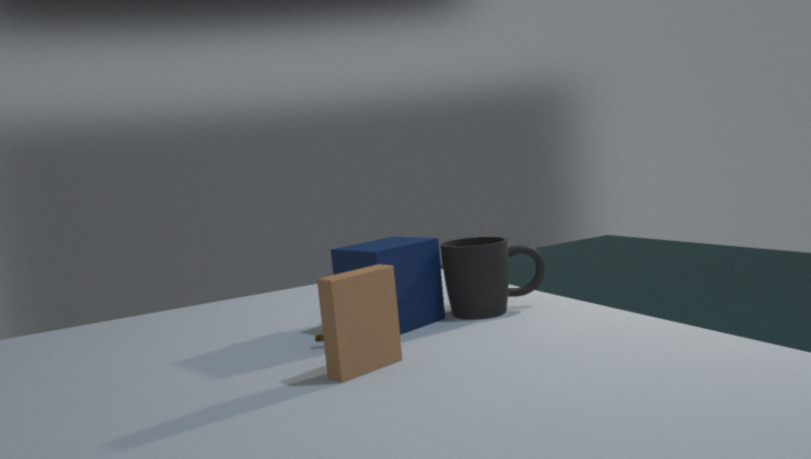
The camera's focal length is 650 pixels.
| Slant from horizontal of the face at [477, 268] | 88 degrees |
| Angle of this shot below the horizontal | 6 degrees |
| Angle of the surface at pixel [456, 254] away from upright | 1 degree |
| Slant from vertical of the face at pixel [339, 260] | 0 degrees |
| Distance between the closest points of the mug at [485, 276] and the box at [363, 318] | 12.4 cm |
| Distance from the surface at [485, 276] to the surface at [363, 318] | 17.7 cm |
